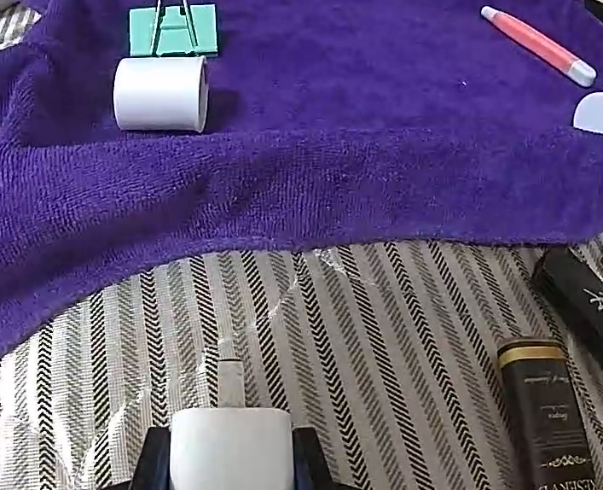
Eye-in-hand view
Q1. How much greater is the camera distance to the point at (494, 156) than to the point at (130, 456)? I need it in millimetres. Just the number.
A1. 43

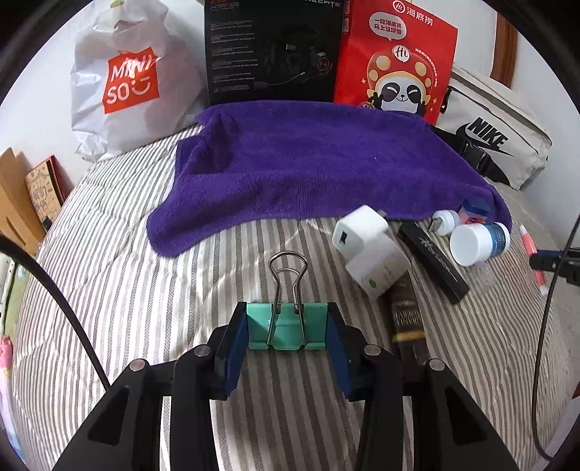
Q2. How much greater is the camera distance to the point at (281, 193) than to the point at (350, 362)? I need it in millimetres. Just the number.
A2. 87

